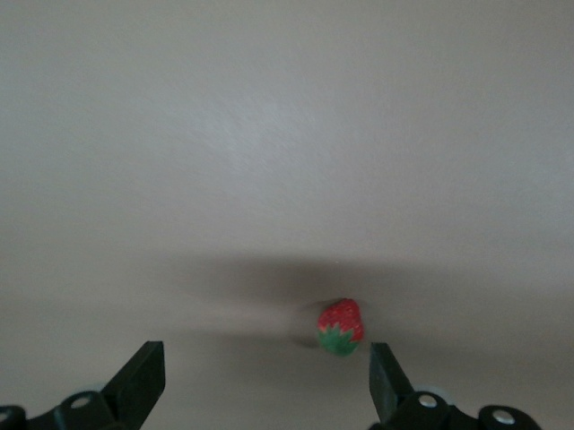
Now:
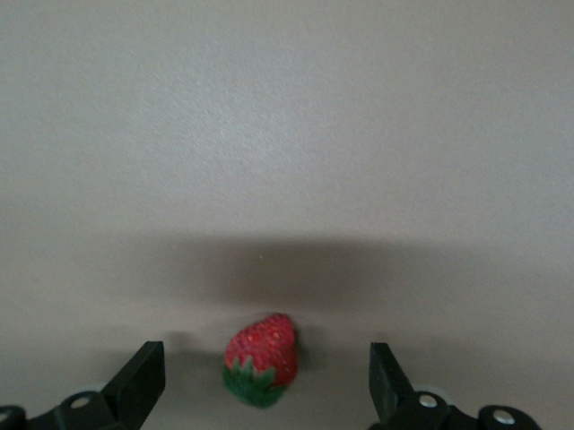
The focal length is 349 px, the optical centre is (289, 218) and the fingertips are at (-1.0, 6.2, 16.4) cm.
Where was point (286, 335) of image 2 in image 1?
[356, 311]
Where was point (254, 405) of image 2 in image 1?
[339, 353]
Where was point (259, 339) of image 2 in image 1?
[341, 313]
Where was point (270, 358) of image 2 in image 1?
[349, 324]
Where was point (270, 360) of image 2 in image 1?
[349, 325]
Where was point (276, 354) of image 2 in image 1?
[352, 321]
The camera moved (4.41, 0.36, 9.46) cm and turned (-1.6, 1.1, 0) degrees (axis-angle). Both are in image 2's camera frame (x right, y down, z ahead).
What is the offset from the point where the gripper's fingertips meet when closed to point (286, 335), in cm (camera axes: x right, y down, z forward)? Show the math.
Match in image 1: (356, 311)
Lens distortion: small
Corrected for the turn = (356, 311) rotated by (1.6, -1.1, 0) degrees = (349, 300)
Shift in x = 349 - 286 = 63 px
Pixels from centre = 349 - 289 = 60 px
Depth = (focal length * move right - pixels from centre * move ahead) / shift = (349 * 4.41 - 60 * 9.46) / 63 = (1539.09 - 567.6) / 63 = 971.49 / 63 = 15.4 cm
Right of the camera = (x - centre x) * depth / focal length = (286 - 289) * 15.4 / 349 = -0.1 cm
Down from the camera = (y - centre y) * depth / focal length = (335 - 218) * 15.4 / 349 = 5.2 cm
Offset = (right, down, depth) - fingertips = (-0.1, 5.2, 15.4) - (-1.0, 6.2, 16.4) = (0.9, -1.0, -1.0) cm
Would the fingertips close on that exact spot? maybe
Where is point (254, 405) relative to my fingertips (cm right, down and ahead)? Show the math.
Match in image 1: (339, 353)
Lens distortion: small
Corrected for the turn = (339, 353) rotated by (1.6, -1.1, 0) degrees = (332, 342)
Shift in x = 332 - 254 = 78 px
Pixels from centre = 332 - 289 = 43 px
Depth = (focal length * move right - pixels from centre * move ahead) / shift = (349 * 4.41 - 43 * 9.46) / 78 = (1539.09 - 406.78) / 78 = 1132.31 / 78 = 14.5 cm
Right of the camera = (x - centre x) * depth / focal length = (254 - 289) * 14.5 / 349 = -1.5 cm
Down from the camera = (y - centre y) * depth / focal length = (405 - 218) * 14.5 / 349 = 7.8 cm
Offset = (right, down, depth) - fingertips = (-1.5, 7.8, 14.5) - (-1.0, 6.2, 16.4) = (-0.5, 1.6, -1.9) cm
Would the fingertips close on that exact spot? maybe
